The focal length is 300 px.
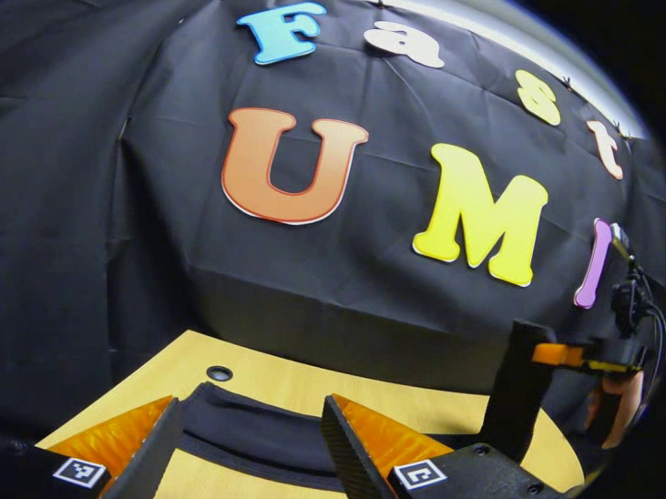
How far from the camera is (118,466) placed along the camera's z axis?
1.88 inches

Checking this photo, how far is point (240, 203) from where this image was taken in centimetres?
61.4

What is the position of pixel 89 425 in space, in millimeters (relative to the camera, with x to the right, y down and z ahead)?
(-317, 269, 219)

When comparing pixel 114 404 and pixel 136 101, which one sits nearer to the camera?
pixel 114 404

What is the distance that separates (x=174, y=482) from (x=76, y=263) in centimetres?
61.2

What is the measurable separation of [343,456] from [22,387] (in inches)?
34.46

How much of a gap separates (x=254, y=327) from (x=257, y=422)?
30.2 centimetres

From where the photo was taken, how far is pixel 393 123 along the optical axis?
627 mm

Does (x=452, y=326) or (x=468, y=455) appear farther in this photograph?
(x=452, y=326)

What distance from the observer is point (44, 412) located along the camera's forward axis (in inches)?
14.70

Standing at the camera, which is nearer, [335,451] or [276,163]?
[335,451]

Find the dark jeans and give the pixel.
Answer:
(262, 440)

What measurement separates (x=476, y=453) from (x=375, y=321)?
0.590 m

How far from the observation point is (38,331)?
407mm

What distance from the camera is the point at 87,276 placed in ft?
1.757

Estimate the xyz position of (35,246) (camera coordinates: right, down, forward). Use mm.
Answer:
(-638, -41, 390)

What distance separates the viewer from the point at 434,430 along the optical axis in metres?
0.485

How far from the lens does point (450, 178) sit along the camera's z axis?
25.00 inches
